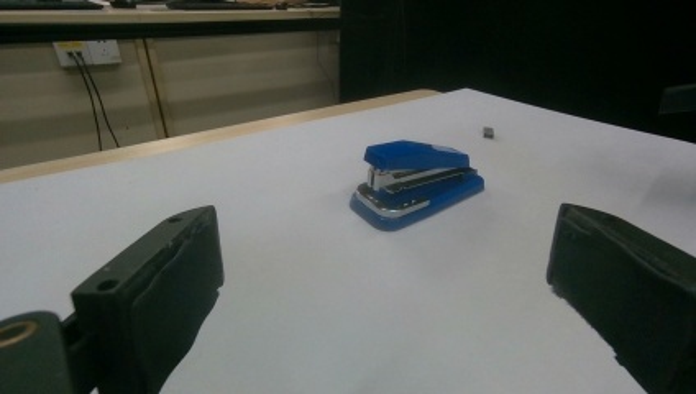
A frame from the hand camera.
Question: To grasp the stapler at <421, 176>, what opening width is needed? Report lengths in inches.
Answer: It measures about 2.7 in.

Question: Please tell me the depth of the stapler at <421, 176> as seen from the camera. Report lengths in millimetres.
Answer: Approximately 316 mm.

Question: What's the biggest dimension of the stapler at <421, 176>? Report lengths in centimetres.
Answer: Maybe 11.6 cm.

